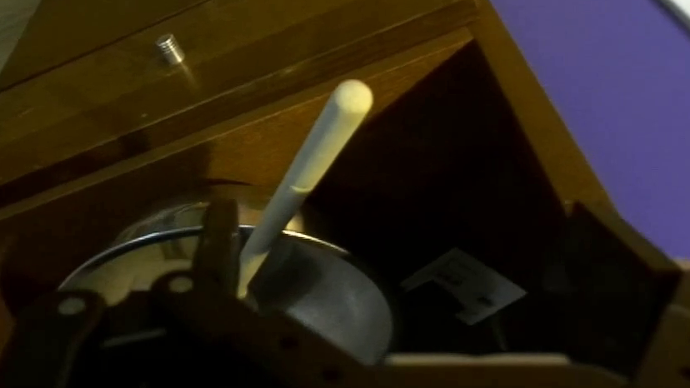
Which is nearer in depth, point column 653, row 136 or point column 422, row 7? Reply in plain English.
That's point column 422, row 7.
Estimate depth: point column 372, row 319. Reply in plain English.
35.1 cm.
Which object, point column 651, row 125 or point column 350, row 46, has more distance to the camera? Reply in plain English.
It's point column 651, row 125.
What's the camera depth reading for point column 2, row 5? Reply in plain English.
About 136.5 cm.
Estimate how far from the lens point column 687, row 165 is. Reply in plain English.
66.6 cm, roughly.
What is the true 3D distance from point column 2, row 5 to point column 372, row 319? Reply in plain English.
Straight line: 141.0 cm.
